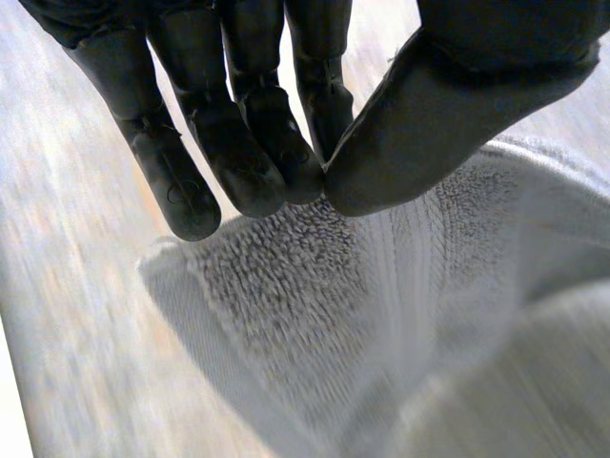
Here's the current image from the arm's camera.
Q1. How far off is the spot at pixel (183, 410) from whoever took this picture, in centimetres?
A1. 45.0 centimetres

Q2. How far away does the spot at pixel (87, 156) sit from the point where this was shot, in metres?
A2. 0.529 metres

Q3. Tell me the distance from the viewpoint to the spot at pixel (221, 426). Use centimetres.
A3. 44.5 centimetres

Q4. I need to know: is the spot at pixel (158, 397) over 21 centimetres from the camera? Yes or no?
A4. yes

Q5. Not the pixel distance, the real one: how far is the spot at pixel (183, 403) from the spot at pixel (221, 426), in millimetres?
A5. 55 millimetres

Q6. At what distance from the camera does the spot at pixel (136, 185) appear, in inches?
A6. 20.6 inches

